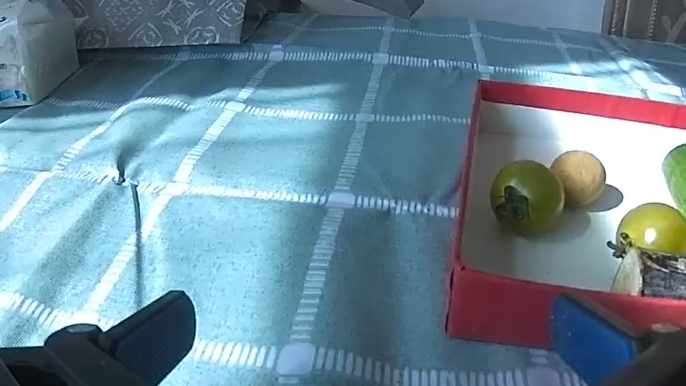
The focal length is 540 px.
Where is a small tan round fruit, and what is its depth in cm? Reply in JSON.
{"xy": [578, 170], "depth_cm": 25.3}
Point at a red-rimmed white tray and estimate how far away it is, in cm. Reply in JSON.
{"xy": [505, 281], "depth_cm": 17.1}
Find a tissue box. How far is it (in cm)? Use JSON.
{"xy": [1, 58], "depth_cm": 34.0}
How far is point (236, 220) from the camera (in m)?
0.249
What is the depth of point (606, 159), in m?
0.302
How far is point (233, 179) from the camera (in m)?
0.283
